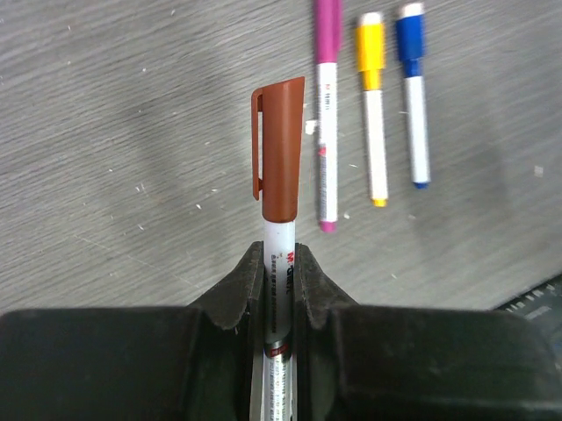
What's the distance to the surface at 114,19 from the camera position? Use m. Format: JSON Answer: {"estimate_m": 0.170}
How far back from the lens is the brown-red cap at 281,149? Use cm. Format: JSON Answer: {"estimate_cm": 9.5}
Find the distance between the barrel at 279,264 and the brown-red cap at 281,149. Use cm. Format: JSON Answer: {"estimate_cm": 3.6}
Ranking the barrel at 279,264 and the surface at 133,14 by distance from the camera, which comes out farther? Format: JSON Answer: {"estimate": "surface at 133,14"}
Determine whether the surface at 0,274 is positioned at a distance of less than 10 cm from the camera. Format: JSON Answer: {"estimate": false}
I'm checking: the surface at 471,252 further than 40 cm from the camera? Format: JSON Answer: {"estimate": false}
